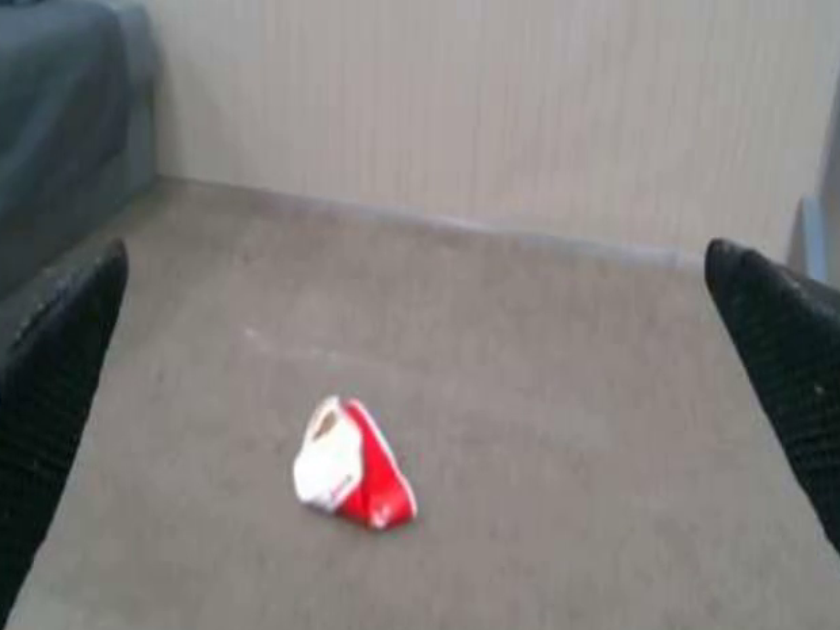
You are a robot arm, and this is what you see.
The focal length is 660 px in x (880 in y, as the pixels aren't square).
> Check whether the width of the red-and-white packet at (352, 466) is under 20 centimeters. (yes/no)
Yes.
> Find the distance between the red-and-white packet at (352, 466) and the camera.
Roughly 71.4 centimeters.
